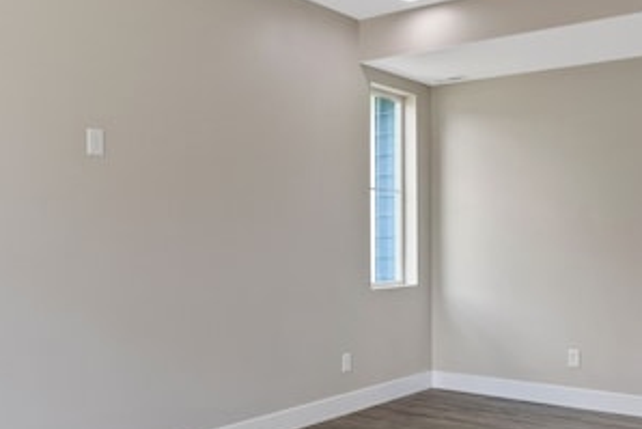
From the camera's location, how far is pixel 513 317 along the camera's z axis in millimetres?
5241

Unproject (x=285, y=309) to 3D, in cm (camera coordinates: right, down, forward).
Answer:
(-21, 62, 454)

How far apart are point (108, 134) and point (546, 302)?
3260 millimetres

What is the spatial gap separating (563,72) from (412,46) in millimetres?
1208

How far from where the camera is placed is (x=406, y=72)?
5290mm

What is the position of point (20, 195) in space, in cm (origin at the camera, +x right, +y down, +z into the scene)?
(-132, -8, 336)

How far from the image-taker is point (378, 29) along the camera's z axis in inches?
195

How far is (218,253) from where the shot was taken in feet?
13.6

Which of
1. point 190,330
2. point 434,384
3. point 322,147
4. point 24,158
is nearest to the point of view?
point 24,158

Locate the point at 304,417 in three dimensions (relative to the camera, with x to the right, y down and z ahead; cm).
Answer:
(-9, 135, 462)

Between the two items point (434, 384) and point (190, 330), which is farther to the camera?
point (434, 384)

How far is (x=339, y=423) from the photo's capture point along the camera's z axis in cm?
470

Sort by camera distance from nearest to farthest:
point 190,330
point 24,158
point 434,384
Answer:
point 24,158, point 190,330, point 434,384

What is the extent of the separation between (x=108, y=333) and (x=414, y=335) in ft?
8.79

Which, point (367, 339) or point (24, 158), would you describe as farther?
point (367, 339)

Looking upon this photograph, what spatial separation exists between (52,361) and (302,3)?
2.66 metres

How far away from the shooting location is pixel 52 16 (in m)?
3.50

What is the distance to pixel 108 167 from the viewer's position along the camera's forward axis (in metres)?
3.68

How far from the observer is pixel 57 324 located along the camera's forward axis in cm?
346

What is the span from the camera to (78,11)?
359 cm

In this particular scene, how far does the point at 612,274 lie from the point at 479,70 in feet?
5.92

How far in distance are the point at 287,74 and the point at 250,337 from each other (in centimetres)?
169
